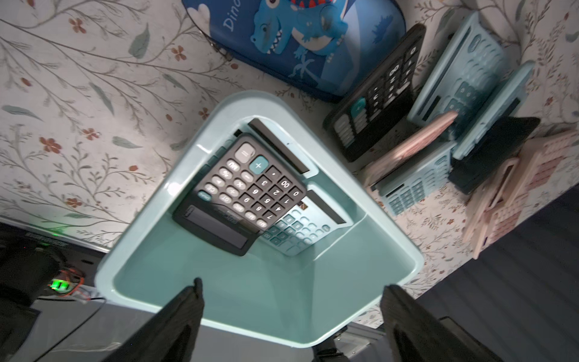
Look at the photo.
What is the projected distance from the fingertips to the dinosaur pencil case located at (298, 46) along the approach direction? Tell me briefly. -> About 17.8 centimeters, forward only.
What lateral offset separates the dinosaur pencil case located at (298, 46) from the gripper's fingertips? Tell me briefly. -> Something like 0.9 centimeters right.
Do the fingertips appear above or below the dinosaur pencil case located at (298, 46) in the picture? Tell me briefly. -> In the picture, the fingertips are below the dinosaur pencil case located at (298, 46).
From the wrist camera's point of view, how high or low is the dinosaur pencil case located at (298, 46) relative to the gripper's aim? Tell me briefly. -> Roughly 10.8 centimeters up.
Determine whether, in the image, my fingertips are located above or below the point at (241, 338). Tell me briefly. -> The fingertips appear above the point at (241, 338) in the image.
